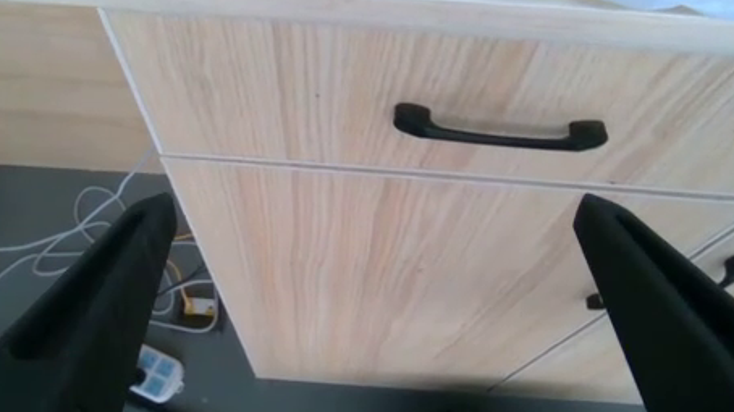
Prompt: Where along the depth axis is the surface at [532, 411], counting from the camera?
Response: approximately 1.00 m

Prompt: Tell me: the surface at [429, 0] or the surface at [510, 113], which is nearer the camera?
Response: the surface at [429, 0]

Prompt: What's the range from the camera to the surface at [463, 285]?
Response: approximately 0.54 m

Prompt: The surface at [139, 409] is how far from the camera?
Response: approximately 0.93 m

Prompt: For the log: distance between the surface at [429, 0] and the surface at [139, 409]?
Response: approximately 0.93 m

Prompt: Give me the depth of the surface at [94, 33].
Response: approximately 0.83 m

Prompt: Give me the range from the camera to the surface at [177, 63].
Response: approximately 0.28 m

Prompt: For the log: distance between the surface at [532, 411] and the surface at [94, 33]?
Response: approximately 1.00 m

